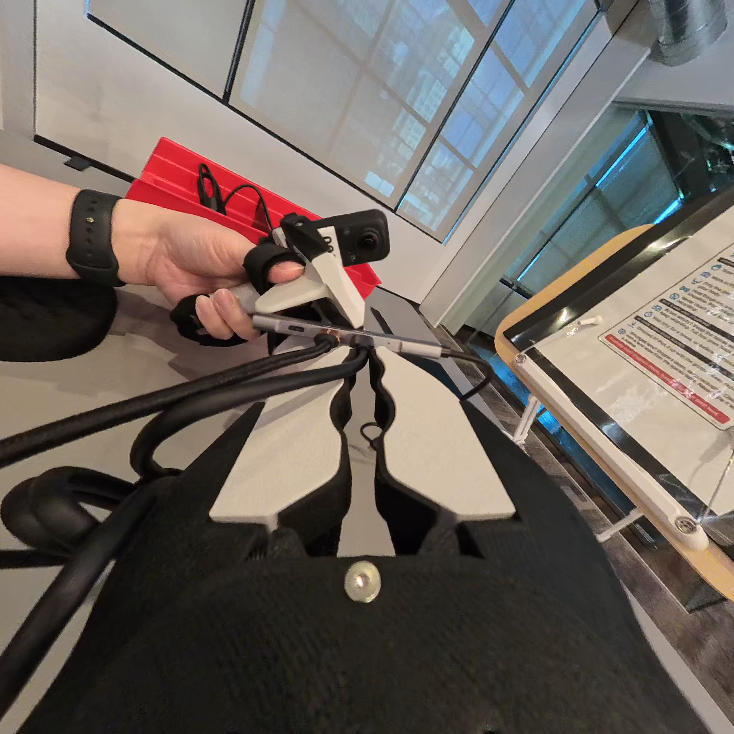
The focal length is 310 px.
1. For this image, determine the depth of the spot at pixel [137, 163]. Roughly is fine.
Close to 210 centimeters.
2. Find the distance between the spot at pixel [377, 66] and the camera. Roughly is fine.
Around 224 centimeters.
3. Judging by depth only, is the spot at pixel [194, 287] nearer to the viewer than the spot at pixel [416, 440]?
no
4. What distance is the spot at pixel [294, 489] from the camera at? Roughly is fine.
I'd say 7 centimeters.
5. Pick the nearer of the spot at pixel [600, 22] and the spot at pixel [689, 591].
The spot at pixel [689, 591], by the look of it.
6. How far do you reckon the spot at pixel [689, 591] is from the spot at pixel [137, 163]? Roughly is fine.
It comes to 462 centimeters.
